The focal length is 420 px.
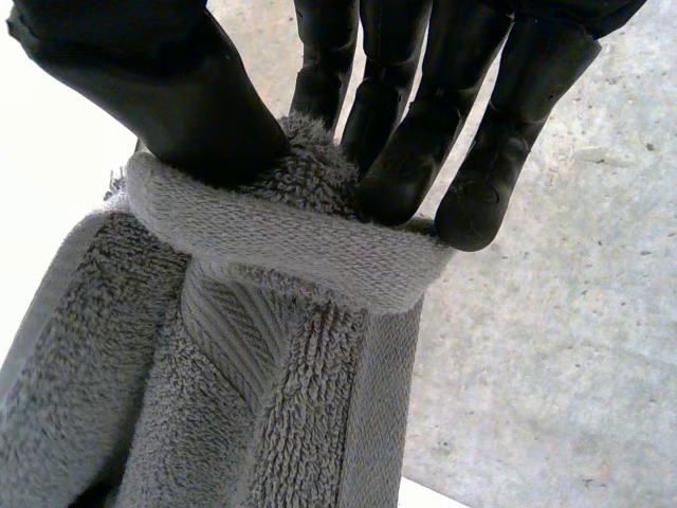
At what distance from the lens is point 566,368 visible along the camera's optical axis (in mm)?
611

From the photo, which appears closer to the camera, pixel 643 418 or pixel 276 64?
pixel 643 418

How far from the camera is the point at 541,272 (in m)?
0.629

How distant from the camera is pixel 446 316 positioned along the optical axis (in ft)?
2.214

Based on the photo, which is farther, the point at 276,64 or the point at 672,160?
the point at 276,64

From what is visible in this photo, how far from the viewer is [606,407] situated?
0.590m

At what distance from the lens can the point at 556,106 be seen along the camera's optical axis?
0.633 metres

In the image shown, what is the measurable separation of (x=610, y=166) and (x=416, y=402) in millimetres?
468

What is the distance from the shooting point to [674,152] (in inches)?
22.75

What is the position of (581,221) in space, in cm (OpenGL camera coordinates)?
(36.5, 4.3, -61.4)

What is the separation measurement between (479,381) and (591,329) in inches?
7.07

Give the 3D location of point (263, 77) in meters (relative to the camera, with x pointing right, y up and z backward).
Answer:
(-0.142, 0.346, -0.833)

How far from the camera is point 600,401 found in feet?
1.947

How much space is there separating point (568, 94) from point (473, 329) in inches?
15.31

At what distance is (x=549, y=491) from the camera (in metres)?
0.610

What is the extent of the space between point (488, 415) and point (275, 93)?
691mm

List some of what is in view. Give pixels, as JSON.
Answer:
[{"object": "towel", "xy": [275, 372]}]
